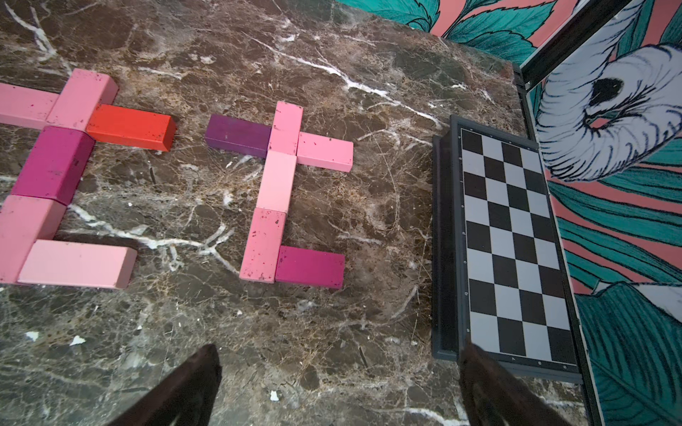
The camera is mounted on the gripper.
The lateral offset of the magenta block at (304, 267) from the gripper fingertips is 0.032 metres left.
Compared with the jaws, the chessboard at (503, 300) is off to the right.
Horizontally, the red block at (122, 126) is offset from the gripper to the left.
Aligning the fingers with the red block at (122, 126), as seen in the wrist camera, takes a vertical move of 0.061 metres up.
With respect to the gripper tips, the lateral displacement of the black-and-white checkered board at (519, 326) is 0.167 metres right.
For the fingertips to be even with the magenta block at (304, 267), the arm must advance 0.111 metres.
